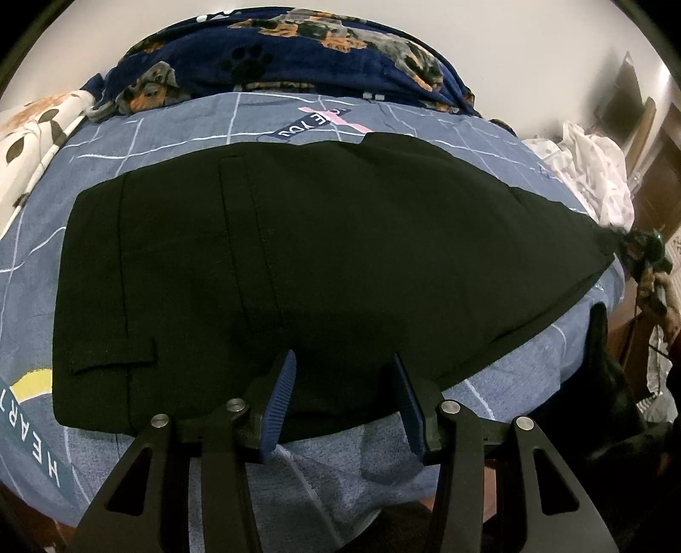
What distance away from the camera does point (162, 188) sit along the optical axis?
123 millimetres

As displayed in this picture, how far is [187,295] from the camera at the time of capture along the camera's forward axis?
109 mm

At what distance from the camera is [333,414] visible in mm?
111

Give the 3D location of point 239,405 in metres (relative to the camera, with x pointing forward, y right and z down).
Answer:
(0.074, -0.033, 0.038)

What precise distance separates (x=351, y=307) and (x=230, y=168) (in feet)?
0.373

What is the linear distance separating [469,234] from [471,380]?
107 millimetres

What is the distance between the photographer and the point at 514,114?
693mm

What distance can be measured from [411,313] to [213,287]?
103mm

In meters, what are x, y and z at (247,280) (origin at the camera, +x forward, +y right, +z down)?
(0.120, -0.045, -0.004)

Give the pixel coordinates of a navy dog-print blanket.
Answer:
(298, 55)

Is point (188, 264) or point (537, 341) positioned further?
point (537, 341)

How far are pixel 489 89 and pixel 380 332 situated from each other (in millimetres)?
954

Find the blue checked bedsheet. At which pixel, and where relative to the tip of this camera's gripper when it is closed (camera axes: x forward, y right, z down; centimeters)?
[179,141], offset (8.3, -17.7, -19.7)

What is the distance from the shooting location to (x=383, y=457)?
10.3cm

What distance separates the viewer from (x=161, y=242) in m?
0.112

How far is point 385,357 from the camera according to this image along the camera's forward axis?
0.127m

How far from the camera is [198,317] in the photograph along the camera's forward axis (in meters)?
0.108

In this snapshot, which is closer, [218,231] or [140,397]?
[140,397]

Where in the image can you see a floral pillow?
[26,141]

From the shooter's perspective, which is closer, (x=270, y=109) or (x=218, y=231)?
(x=218, y=231)
